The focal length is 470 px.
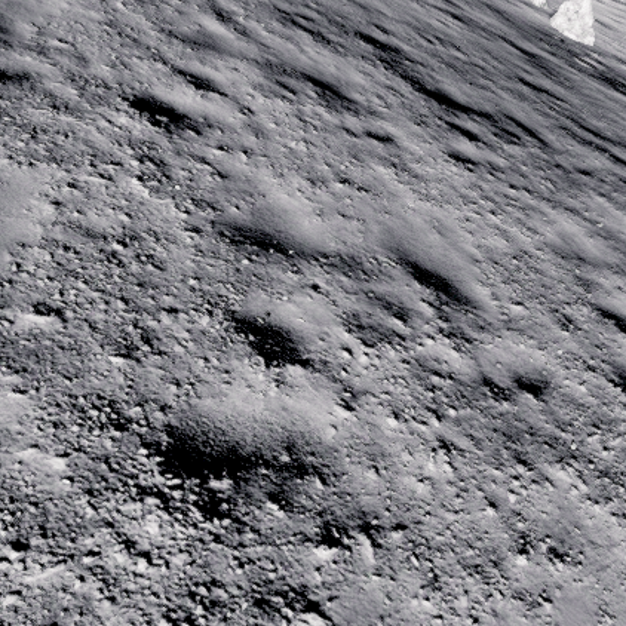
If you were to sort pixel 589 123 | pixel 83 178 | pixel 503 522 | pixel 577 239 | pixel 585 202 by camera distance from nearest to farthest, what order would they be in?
pixel 503 522 → pixel 83 178 → pixel 577 239 → pixel 585 202 → pixel 589 123

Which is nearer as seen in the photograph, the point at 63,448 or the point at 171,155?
the point at 63,448

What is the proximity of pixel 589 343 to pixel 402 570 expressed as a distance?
331 centimetres

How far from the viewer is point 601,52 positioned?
53.6 feet

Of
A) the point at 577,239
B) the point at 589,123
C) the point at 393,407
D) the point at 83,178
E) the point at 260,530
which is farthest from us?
the point at 589,123

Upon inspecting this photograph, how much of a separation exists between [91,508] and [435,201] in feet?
15.8

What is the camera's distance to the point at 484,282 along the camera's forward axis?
192 inches

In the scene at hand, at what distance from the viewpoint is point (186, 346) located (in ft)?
11.2

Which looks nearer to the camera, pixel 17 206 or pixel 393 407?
pixel 393 407

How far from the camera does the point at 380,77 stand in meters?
8.19

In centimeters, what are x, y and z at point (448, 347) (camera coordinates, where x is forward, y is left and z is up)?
(405, -122, -31)

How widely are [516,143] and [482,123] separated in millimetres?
686

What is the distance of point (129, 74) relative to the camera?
230 inches

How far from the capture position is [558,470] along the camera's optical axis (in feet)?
11.2

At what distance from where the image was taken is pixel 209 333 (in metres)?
3.56

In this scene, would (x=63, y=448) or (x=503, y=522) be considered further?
(x=503, y=522)

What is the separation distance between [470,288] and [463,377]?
49.4 inches

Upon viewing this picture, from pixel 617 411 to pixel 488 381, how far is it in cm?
136

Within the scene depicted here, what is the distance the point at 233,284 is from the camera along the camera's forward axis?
395 centimetres

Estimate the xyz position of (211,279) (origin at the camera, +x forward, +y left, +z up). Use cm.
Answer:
(393, 77, 25)

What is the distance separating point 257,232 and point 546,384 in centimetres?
298

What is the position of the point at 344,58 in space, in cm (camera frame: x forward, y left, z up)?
(830, -61, 431)

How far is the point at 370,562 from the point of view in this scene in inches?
105
